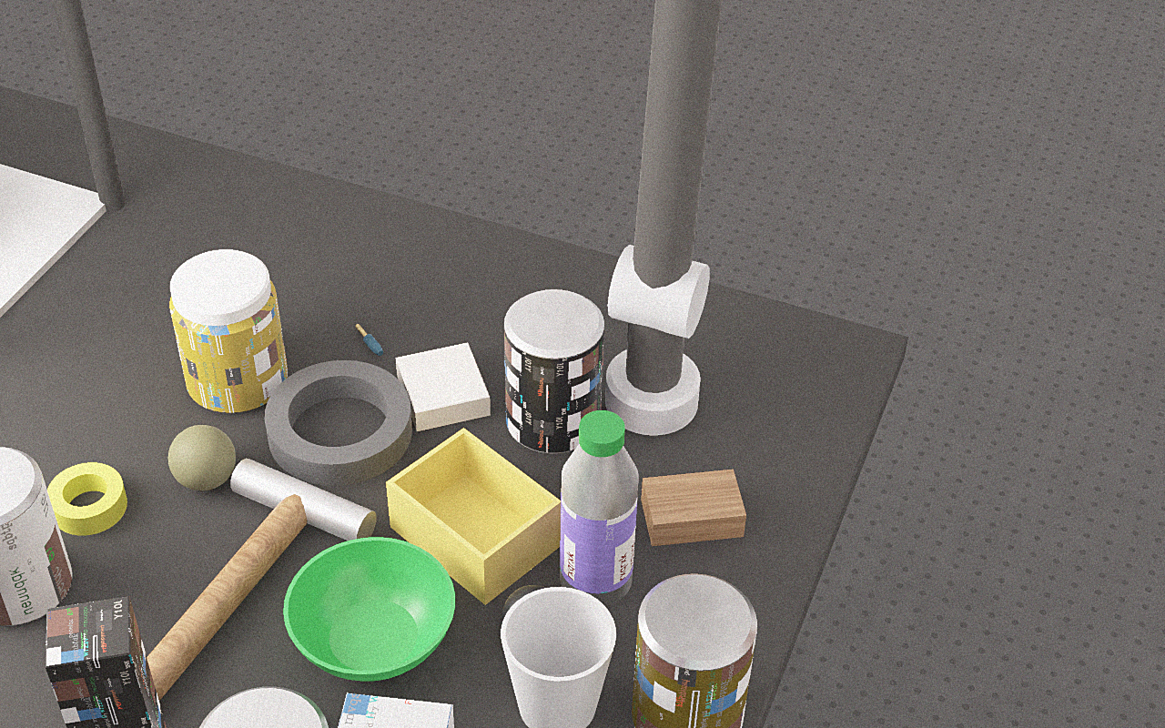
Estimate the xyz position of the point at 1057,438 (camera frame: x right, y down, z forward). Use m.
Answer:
(0.628, 0.098, 2.173)

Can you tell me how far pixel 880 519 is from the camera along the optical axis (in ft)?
6.78

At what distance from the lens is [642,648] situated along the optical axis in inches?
40.14

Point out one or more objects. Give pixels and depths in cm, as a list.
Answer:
- bowl (369, 608): 115.0 cm
- can (552, 368): 119.5 cm

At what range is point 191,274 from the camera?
1.24 metres

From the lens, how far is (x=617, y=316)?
3.988ft

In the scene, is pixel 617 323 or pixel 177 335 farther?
pixel 617 323

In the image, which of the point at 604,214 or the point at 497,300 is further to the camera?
the point at 604,214

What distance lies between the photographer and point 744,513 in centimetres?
119.3

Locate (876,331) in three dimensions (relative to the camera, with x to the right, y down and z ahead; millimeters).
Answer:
(245, -27, 1370)

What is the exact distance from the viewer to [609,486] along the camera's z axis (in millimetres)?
1080

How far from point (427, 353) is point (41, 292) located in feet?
1.13

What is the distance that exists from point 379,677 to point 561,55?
6.127 ft

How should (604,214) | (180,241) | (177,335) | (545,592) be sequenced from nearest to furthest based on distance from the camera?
(545,592) < (177,335) < (180,241) < (604,214)

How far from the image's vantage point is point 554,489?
1238mm

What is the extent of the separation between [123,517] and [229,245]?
0.31 metres

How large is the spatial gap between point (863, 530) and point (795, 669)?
235mm

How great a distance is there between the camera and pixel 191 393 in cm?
128.7
